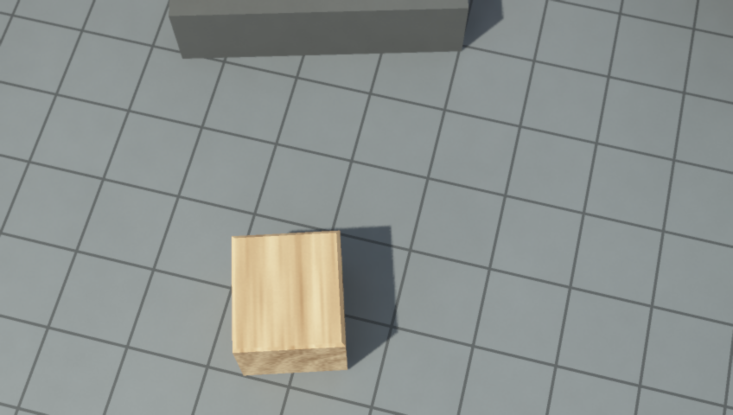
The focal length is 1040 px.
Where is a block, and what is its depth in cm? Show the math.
Location: (288, 303)
Edge pixels: (283, 234), (290, 372)
Size in pixels = √((290 − 283)² + (372 − 234)²) = 138 px
Real size ≈ 4.4 cm
Distance = focal length × real size / size in pixels = 1040 × 4.4 / 138 = 33.2 cm
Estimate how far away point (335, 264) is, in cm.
31.4
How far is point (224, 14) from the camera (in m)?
0.351
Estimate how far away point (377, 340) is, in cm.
33.8
